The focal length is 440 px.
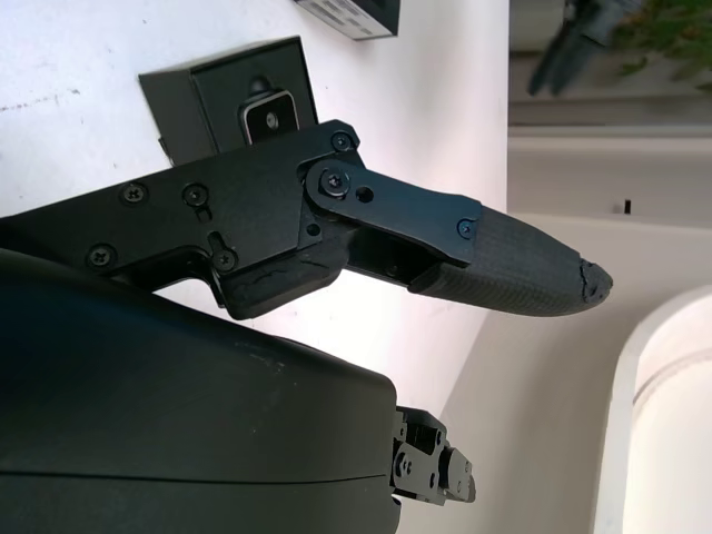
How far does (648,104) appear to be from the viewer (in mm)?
1856

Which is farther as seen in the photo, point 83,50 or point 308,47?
point 308,47

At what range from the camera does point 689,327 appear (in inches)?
37.46

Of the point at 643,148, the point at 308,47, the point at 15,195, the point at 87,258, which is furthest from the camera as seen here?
the point at 643,148

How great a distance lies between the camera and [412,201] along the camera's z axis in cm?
8.6

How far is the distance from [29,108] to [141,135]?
49mm

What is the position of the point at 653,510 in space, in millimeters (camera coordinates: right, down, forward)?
(542, 455, 816)

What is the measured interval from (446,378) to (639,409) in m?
0.509

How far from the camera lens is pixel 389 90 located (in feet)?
1.397

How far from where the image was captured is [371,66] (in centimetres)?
39.1

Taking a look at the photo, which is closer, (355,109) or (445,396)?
(355,109)

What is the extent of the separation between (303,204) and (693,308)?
3.635 feet

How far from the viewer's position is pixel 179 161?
0.761ft

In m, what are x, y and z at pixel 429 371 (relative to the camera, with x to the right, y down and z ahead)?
(0.100, 0.159, 0.676)

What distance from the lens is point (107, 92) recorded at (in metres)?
0.202

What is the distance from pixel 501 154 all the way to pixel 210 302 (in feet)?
2.270

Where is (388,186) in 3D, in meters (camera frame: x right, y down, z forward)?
(0.005, -0.016, 0.085)

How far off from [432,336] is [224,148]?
0.495 meters

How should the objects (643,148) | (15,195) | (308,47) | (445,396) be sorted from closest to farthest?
(15,195)
(308,47)
(445,396)
(643,148)

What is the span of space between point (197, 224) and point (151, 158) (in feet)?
0.593

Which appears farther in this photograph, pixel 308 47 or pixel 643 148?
pixel 643 148

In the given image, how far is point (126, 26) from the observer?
8.08 inches

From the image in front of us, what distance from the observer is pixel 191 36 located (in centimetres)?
23.5
